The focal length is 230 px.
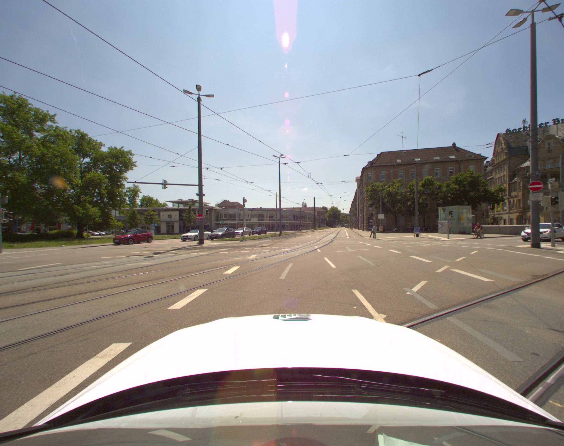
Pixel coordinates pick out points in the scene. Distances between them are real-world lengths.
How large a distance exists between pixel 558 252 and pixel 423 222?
147 ft

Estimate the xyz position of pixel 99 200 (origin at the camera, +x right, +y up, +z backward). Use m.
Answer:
(-32.59, 4.03, -42.93)

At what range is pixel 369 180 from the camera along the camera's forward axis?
56.6 metres

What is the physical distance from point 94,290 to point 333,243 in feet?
58.3

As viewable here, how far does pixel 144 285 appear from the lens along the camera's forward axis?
645 cm

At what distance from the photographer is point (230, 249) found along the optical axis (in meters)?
16.5

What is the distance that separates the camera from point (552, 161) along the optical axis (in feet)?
162

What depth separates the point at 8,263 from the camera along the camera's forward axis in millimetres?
11063

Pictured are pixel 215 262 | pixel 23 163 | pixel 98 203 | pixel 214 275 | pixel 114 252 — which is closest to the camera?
pixel 214 275

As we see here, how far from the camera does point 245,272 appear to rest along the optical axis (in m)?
7.89

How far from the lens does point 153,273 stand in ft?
26.5

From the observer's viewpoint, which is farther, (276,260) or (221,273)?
(276,260)

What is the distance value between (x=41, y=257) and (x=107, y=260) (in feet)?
18.3

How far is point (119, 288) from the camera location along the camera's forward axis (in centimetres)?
606

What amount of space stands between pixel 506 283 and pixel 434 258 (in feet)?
13.4

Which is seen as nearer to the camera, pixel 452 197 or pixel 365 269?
pixel 365 269

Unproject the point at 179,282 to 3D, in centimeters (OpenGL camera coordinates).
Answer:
(-285, -164, -664)

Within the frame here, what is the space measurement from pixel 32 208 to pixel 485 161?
276ft

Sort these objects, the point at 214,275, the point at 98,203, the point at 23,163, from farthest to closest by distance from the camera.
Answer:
1. the point at 98,203
2. the point at 23,163
3. the point at 214,275

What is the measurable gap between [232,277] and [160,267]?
399 cm

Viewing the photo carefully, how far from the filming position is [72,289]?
20.0 feet

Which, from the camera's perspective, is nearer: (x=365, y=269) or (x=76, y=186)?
(x=365, y=269)

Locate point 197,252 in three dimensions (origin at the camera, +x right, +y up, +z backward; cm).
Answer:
(-529, -182, -1486)
